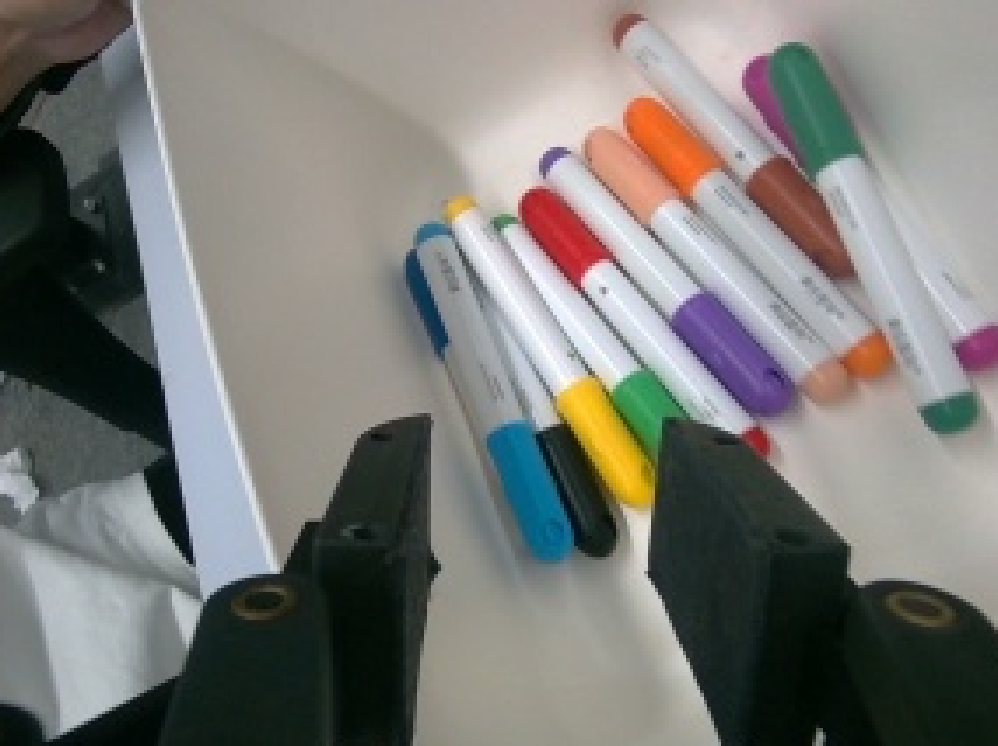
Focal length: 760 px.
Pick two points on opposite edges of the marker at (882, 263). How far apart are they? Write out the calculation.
Real size: about 13.5 cm
Opposite edges: (783, 46), (958, 428)
Size in the image = sqrt((958 - 783)^2 + (428 - 46)^2) = 420 px
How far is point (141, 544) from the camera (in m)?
0.438
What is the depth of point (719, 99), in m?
0.272
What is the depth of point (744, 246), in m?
0.256
